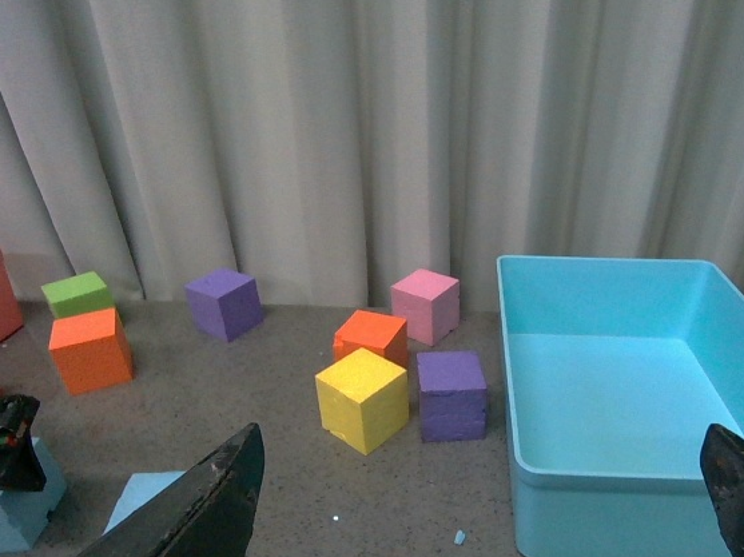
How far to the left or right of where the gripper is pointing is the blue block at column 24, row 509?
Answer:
310 millimetres left
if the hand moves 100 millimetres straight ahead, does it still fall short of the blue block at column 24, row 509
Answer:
Yes
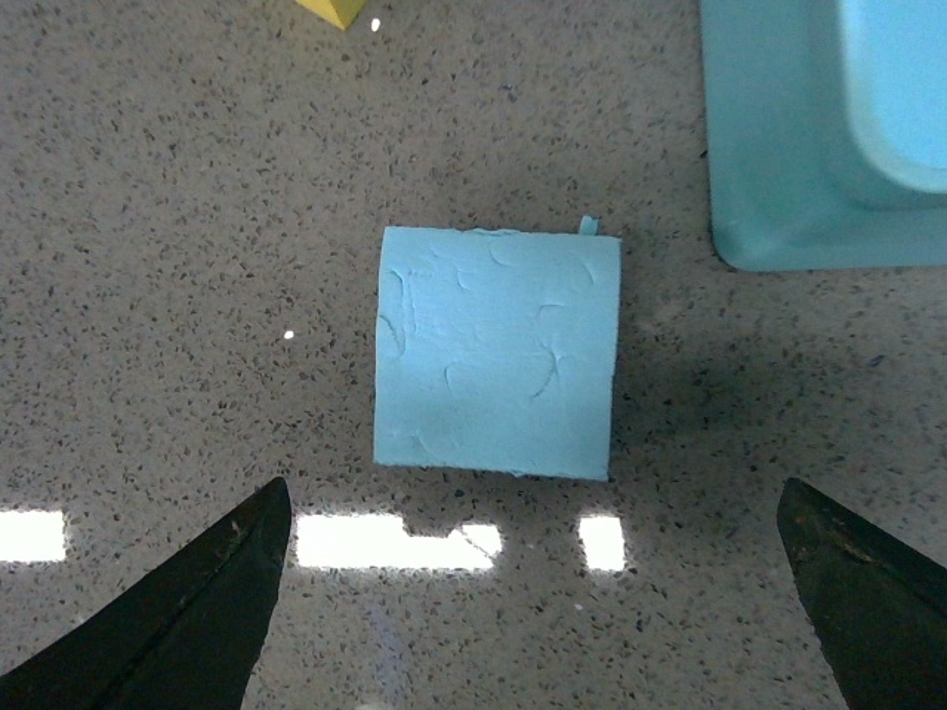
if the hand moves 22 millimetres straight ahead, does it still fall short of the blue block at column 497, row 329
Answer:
Yes
